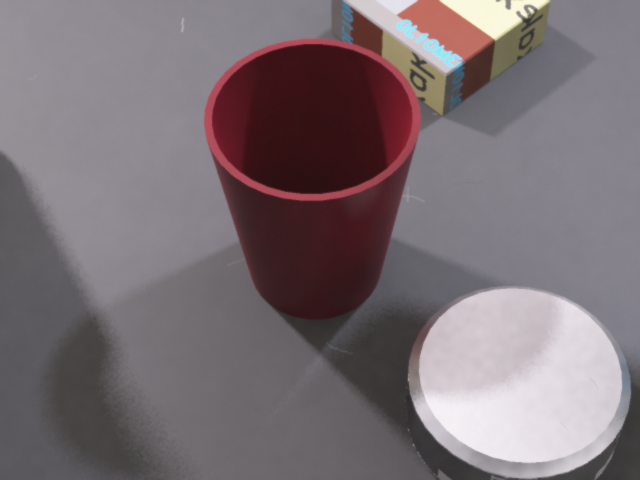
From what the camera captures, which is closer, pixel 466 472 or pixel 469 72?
pixel 466 472

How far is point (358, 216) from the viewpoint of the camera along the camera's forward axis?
496 millimetres

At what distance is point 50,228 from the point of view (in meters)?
0.59

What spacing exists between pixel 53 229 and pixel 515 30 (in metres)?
0.23

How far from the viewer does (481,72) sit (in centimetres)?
63.2

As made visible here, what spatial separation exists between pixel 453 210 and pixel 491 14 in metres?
0.10

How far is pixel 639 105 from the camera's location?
0.63 m

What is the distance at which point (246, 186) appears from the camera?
0.48 metres

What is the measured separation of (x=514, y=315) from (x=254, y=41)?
219mm

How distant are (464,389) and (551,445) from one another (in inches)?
1.52

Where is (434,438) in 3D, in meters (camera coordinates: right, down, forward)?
(0.043, 0.074, 0.496)

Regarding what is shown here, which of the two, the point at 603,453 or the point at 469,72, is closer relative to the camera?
the point at 603,453

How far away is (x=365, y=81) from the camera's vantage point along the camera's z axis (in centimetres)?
53.1

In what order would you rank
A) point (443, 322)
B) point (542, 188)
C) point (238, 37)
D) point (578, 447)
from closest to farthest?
point (578, 447)
point (443, 322)
point (542, 188)
point (238, 37)

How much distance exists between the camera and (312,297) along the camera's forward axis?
0.55 metres

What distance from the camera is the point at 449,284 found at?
1.883 feet

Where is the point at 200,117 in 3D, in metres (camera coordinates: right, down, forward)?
(-0.057, -0.058, 0.633)
